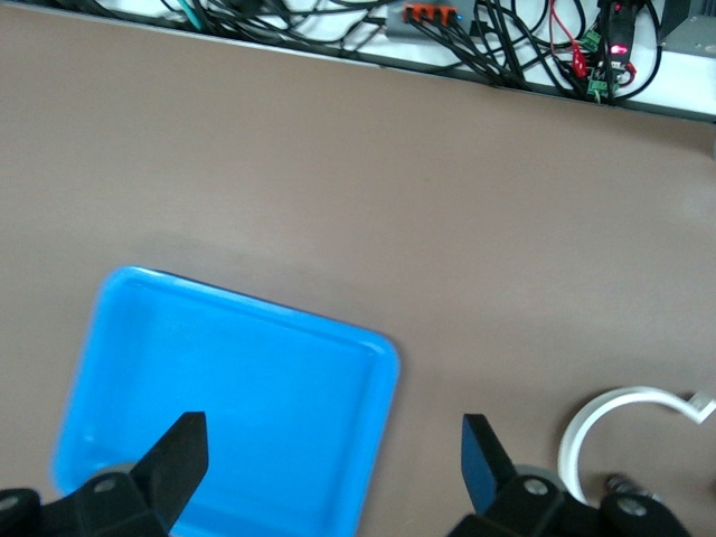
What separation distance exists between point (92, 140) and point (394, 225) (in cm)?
36.8

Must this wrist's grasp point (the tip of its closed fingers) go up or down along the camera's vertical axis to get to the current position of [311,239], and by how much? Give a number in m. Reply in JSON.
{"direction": "up", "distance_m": 0.100}

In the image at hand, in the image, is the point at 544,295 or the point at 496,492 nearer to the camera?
the point at 496,492

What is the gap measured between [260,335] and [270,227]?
0.398ft

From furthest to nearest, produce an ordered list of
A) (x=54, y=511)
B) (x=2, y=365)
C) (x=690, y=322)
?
(x=2, y=365), (x=690, y=322), (x=54, y=511)

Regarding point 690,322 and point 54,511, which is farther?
point 690,322

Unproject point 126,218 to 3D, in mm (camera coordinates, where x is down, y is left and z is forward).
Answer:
(-63, 272, 499)

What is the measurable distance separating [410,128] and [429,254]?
14.3 cm

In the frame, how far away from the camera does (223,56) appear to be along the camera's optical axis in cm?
49.9

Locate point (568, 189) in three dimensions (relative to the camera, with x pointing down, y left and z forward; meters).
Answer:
(-0.092, -0.228, 0.474)

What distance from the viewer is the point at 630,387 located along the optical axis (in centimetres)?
46.2

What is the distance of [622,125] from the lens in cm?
47.1

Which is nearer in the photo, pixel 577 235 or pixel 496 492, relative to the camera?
pixel 496 492

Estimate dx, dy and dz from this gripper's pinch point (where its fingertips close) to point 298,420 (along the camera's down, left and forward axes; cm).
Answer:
(10.1, 6.0, 31.6)

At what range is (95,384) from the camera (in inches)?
18.87

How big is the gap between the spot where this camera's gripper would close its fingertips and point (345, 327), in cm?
28.7

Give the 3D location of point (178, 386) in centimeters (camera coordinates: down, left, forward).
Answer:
(12.8, 20.7, 48.9)

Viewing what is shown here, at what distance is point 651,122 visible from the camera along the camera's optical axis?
469 mm

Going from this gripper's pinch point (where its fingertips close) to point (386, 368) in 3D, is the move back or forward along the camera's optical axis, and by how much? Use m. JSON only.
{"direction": "forward", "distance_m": 0.284}

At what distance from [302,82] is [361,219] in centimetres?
17.2

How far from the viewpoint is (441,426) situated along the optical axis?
18.63 inches

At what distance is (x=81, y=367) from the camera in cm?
47.1

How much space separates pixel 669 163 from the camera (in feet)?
1.53

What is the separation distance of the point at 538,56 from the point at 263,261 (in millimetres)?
383

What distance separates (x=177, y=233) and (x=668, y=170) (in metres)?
0.55

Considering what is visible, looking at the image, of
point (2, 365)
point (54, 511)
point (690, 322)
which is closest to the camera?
point (54, 511)

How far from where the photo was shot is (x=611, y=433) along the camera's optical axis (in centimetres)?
46.3
